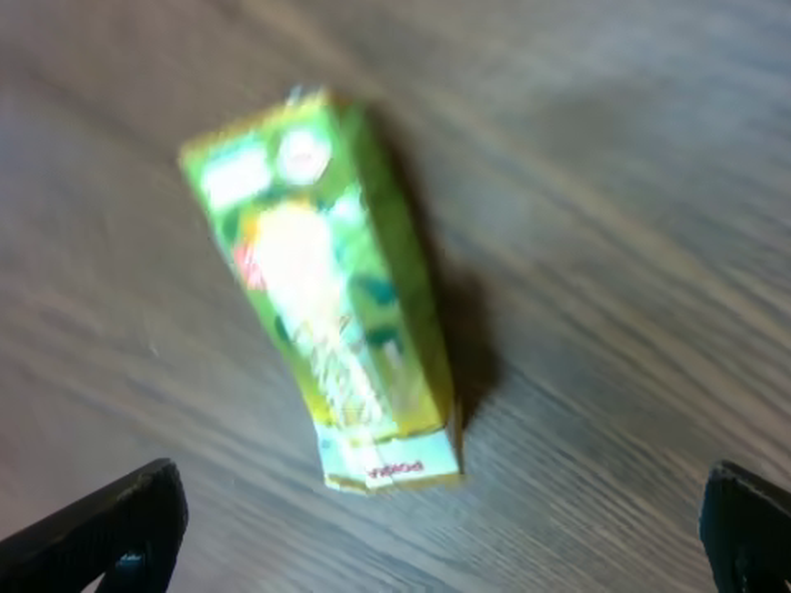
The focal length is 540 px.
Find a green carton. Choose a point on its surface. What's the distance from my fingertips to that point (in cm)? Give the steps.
Where the fingertips would meet: at (438, 490), depth ≈ 9.5 cm
Green carton: at (332, 313), depth ≈ 16.5 cm
Forward = object depth − fingertip depth = 16.5 − 9.5 = 7.0 cm
Right of the fingertips ≈ -3.3 cm
Down from the fingertips ≈ -2.9 cm
Total distance = √(forward² + right² + down²) = √(7.0² + (-3.3)² + (-2.9)²) = 8.3 cm
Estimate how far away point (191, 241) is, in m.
0.23
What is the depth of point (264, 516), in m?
0.25
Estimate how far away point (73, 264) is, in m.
0.25
